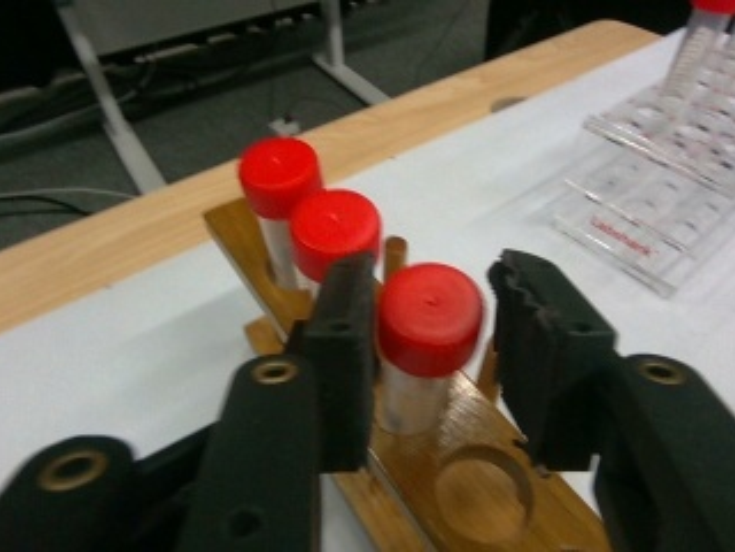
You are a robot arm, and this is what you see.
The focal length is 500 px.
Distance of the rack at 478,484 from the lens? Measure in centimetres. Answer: About 12 cm
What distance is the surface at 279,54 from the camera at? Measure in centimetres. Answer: About 192 cm
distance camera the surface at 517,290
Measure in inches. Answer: About 3 in
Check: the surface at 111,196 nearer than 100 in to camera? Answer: Yes
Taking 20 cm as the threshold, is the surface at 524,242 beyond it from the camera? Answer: Yes
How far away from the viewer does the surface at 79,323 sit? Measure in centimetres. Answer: About 27 cm
